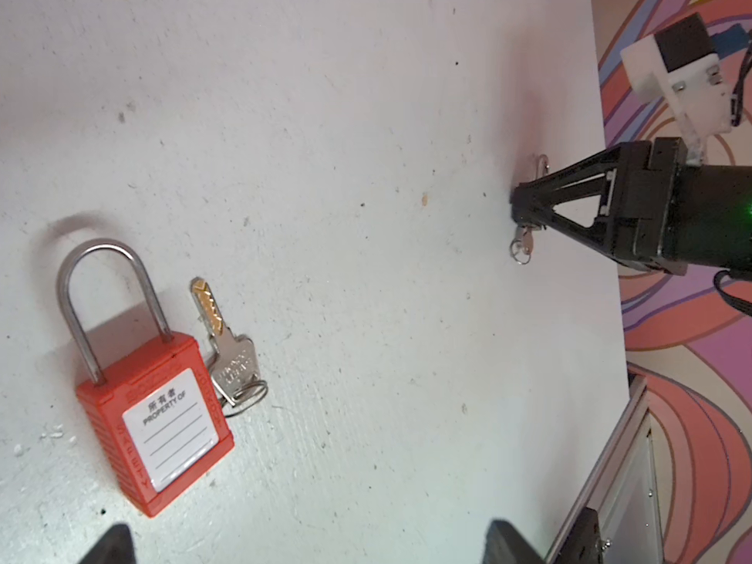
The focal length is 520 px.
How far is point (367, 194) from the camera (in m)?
0.28
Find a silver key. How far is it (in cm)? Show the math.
Location: (225, 350)
Edge pixels: (211, 290), (244, 399)
Size in pixels = sqrt((244 - 211)^2 + (399 - 290)^2) = 114 px
Physical size ≈ 4.6 cm
Distance from the camera = focal length * physical size / size in pixels = 520 * 4.6 / 114 = 21.0 cm
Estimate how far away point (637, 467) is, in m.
0.61
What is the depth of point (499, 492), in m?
0.38
